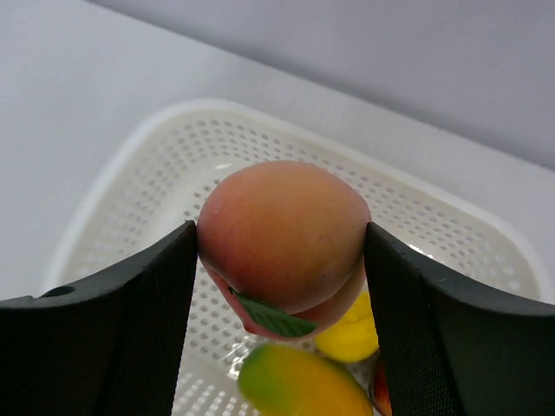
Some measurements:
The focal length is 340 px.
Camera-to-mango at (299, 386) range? 9.3 in
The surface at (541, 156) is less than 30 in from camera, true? yes
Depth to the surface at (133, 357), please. 3.5 in
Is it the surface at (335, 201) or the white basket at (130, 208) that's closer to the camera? the surface at (335, 201)
